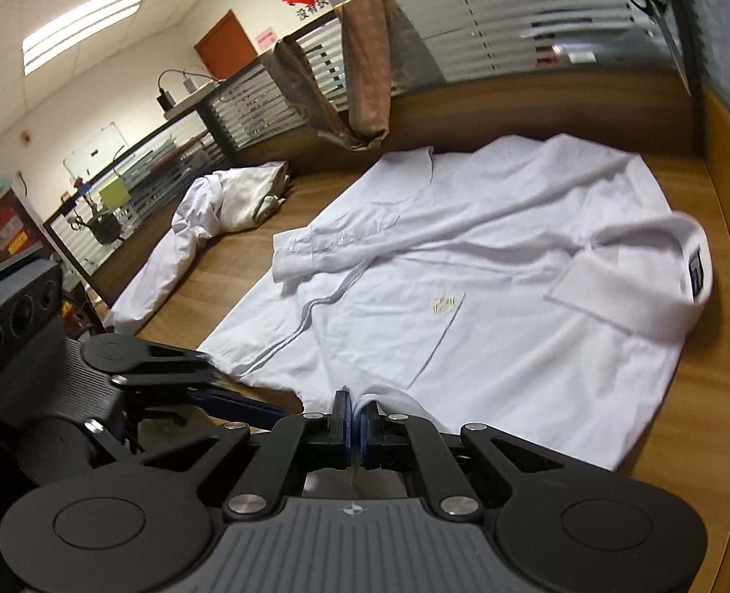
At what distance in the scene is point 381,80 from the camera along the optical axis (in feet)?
2.079

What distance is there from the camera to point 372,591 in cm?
3.7

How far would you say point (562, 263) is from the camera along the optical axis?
32.2cm

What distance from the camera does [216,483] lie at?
63mm

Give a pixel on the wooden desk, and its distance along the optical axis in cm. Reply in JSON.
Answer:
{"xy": [226, 280], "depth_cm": 66.7}

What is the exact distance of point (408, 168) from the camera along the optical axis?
0.631m

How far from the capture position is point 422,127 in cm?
67.1

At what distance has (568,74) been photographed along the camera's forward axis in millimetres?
422

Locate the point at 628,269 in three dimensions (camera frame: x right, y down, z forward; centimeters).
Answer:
(24.1, -2.9, 27.4)

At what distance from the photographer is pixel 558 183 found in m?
0.411

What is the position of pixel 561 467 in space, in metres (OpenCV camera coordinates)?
(0.043, 0.036, 0.066)

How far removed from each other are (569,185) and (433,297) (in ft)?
0.782

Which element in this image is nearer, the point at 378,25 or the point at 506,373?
the point at 506,373

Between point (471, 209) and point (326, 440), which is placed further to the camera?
point (471, 209)

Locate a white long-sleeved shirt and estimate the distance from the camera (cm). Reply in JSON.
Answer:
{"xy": [483, 275], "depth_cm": 36.6}

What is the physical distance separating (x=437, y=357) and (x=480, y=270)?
0.111 m

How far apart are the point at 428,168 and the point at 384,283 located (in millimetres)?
280

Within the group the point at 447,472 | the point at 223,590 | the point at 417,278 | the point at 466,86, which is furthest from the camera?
the point at 466,86

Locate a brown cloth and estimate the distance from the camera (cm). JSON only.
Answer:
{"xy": [362, 80], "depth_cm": 63.6}

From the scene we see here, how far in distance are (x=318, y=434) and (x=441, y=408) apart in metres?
0.207
